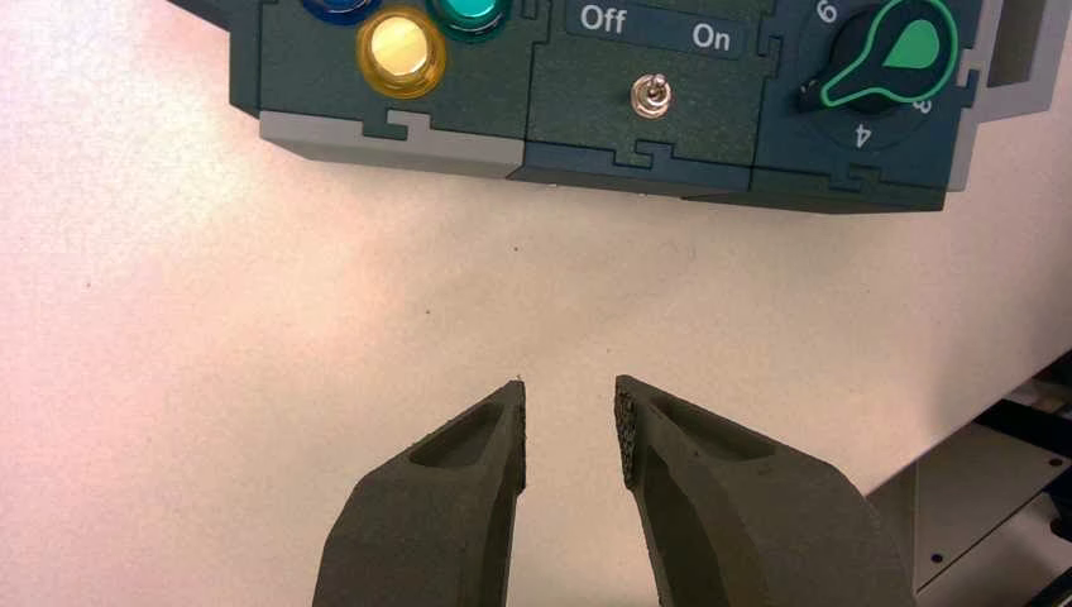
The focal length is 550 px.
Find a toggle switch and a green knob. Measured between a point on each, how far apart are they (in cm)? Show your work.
Toggle switch: pixel (651, 94), depth ≈ 22.5 cm
Green knob: pixel (891, 57), depth ≈ 21.9 cm
Gap across the image ≈ 9.7 cm
Depth gap = 22.5 - 21.9 = 0.6 cm
Distance = sqrt(gap across the image^2 + depth gap^2) = sqrt(9.7^2 + 0.6^2) = 9.7 cm
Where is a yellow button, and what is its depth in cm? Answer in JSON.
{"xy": [398, 47], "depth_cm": 20.0}
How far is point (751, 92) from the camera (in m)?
0.23
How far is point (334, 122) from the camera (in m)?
0.21
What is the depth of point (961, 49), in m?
0.24
